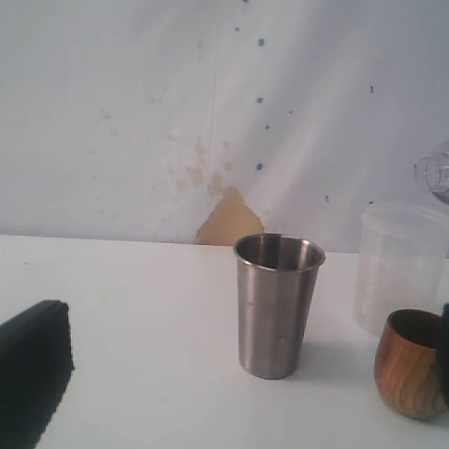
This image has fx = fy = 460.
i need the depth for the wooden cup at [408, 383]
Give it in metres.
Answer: Approx. 0.392 m.
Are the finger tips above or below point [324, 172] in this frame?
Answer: Below.
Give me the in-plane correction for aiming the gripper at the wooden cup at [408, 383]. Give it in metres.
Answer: Right: 0.134 m, down: 0.207 m.
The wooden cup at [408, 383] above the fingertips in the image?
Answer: No.
